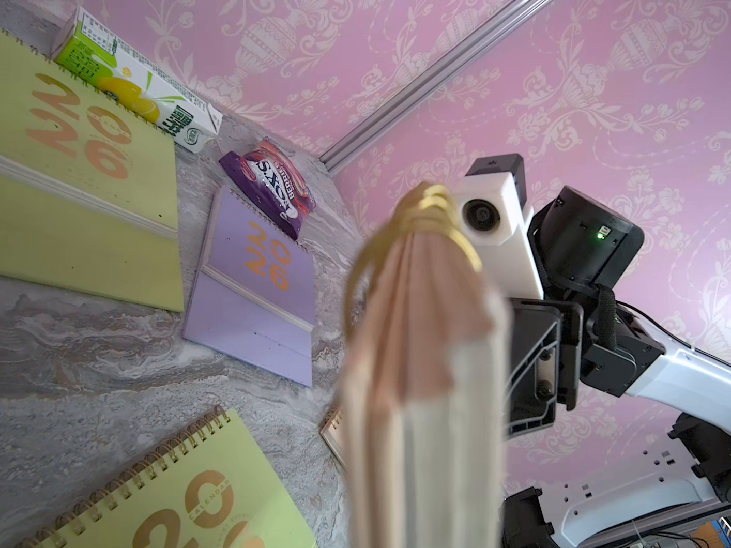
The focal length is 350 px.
Operator: How should I move, left or right, to get my gripper in line with the yellow-green calendar located at (51, 179)?
[A] left
[B] right
Robot: [A]
Operator: To get the yellow-green calendar located at (51, 179) straight ahead of the gripper, up or down in its camera view?
[A] up
[B] down
Robot: [A]
Operator: Along the gripper's pointing direction, would the yellow-green calendar located at (51, 179) lie beyond a 10 in advance?
[A] No
[B] Yes
Robot: [A]
